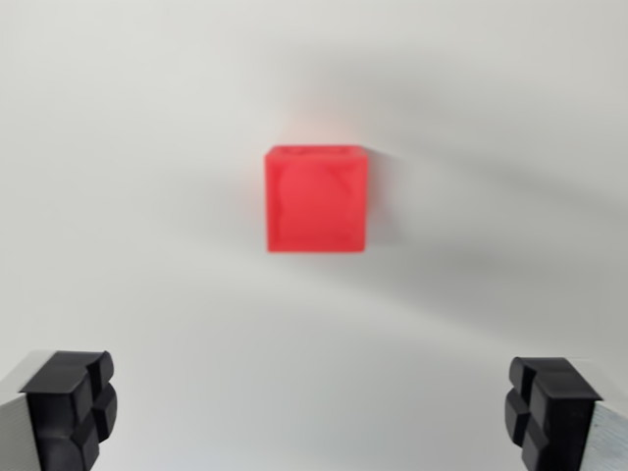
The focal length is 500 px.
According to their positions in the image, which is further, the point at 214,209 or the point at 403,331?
the point at 403,331

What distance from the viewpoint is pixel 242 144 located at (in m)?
0.31

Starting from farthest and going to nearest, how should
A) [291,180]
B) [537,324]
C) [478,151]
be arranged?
[537,324] → [478,151] → [291,180]

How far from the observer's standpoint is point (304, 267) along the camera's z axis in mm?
331

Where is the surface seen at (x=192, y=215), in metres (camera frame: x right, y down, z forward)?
(-0.083, -0.014, 0.321)

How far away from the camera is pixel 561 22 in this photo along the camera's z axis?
11.28 inches

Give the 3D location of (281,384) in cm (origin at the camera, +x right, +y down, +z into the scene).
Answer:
(-2.9, 10.6, 35.8)

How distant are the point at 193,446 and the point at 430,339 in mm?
193

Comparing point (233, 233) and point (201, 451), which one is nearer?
point (233, 233)

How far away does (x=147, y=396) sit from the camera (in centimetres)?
36.1

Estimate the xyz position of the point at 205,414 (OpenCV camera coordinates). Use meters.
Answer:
(-0.085, 0.130, 0.365)

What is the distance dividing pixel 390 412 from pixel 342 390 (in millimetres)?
39

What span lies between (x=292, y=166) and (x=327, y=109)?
0.06m

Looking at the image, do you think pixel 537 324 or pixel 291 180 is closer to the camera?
pixel 291 180

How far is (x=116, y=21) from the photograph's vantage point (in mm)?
287

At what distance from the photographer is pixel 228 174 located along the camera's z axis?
31.3 centimetres

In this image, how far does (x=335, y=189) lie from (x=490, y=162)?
11.1 centimetres

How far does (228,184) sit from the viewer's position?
0.32 m

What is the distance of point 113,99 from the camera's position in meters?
0.30

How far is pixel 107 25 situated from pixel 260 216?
5.55 inches

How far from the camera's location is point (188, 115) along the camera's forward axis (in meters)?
0.30

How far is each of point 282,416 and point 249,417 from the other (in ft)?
0.08

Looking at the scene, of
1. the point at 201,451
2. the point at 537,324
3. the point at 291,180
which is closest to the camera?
the point at 291,180
